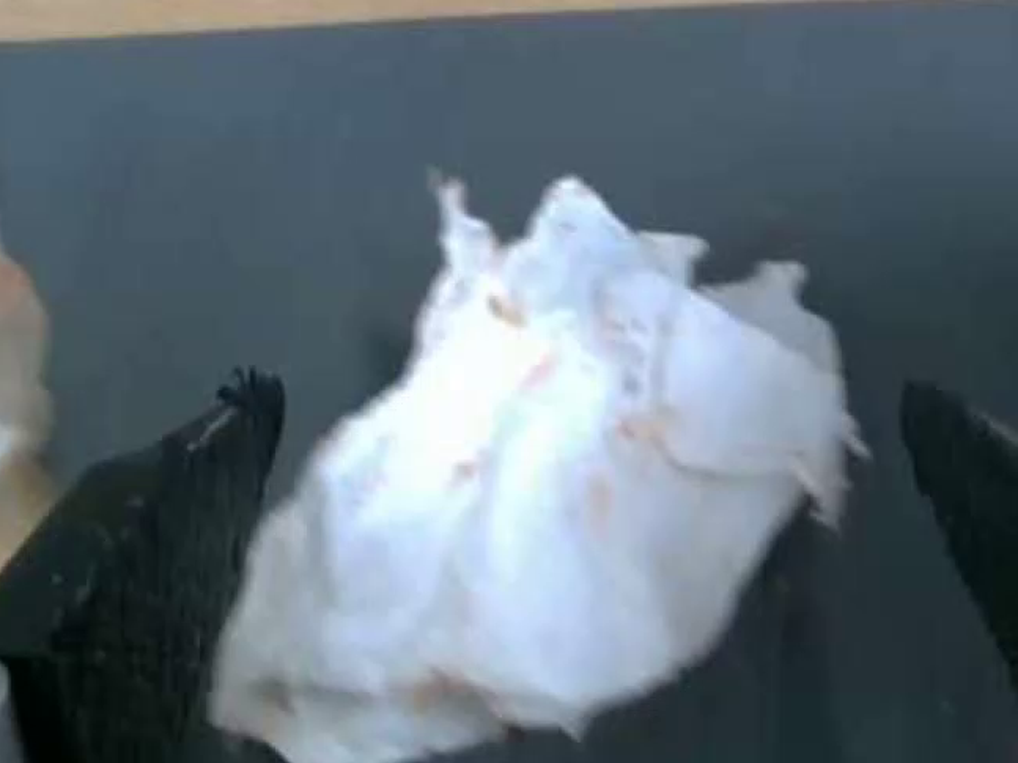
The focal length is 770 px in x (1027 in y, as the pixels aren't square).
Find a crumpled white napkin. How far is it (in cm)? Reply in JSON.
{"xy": [542, 480], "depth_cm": 11.3}
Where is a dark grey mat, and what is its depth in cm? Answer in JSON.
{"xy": [257, 151], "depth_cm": 17.5}
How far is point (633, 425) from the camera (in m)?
0.122
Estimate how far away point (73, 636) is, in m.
0.073
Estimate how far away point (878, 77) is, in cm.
20.7
